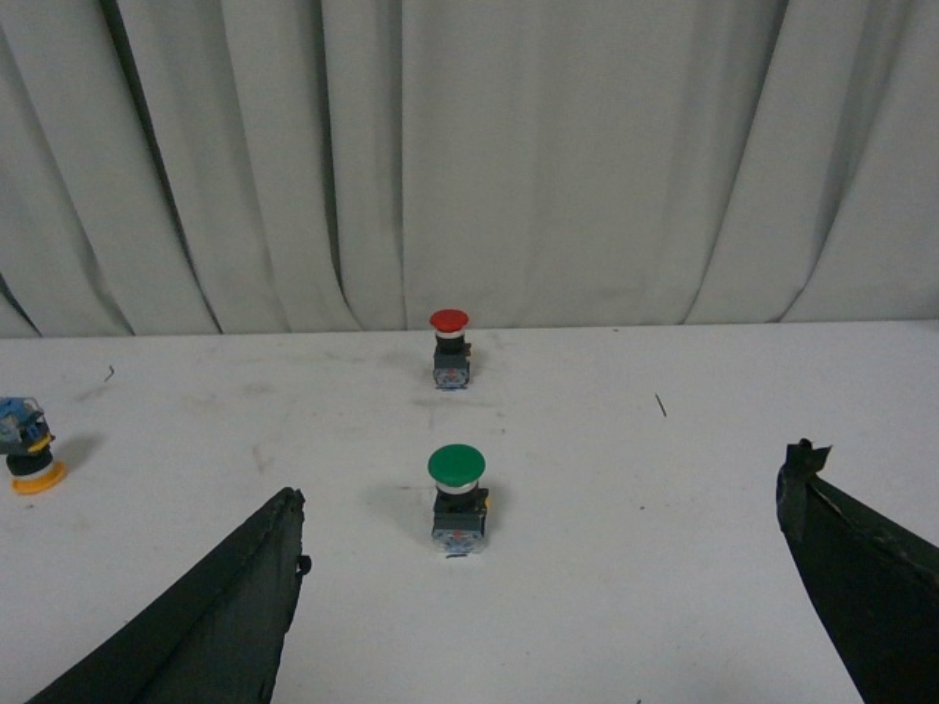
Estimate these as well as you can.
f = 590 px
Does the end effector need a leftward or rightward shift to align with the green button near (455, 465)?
left
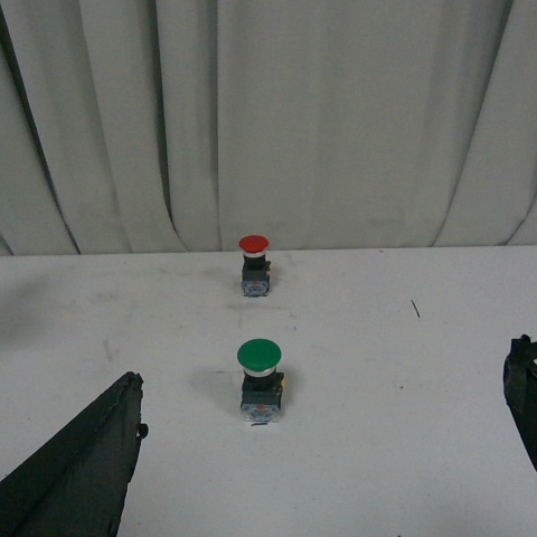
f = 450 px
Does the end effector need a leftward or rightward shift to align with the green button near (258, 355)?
left
